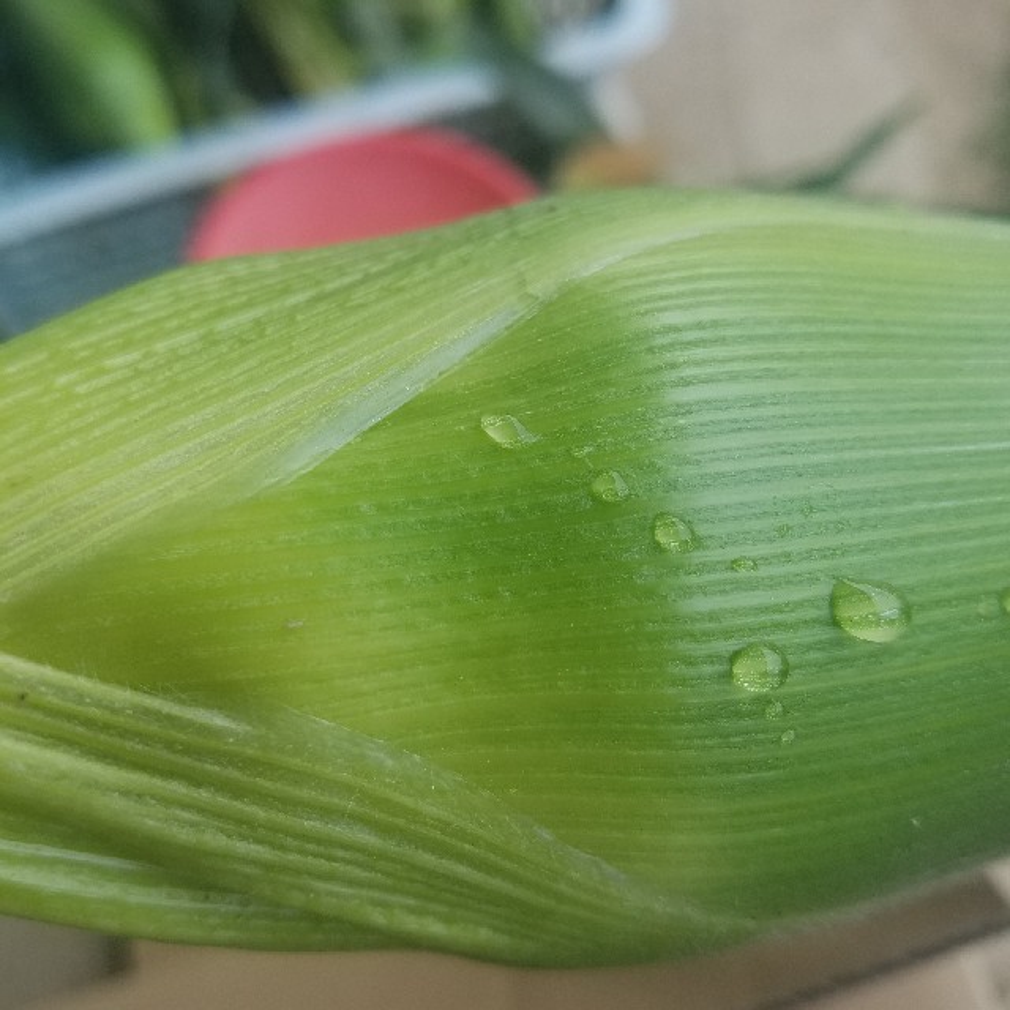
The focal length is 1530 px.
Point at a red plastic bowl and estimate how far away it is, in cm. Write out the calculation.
Location: (357, 193)
Edges: (196, 228), (515, 168)
Size in pixels = √((515 − 196)² + (228 − 168)²) = 325 px
True size ≈ 12.5 cm
Distance = focal length × true size ÷ size in pixels = 1530 × 12.5 ÷ 325 = 58.8 cm
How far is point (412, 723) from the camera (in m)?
0.303
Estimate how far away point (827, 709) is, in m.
0.305
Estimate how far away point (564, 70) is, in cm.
62.3
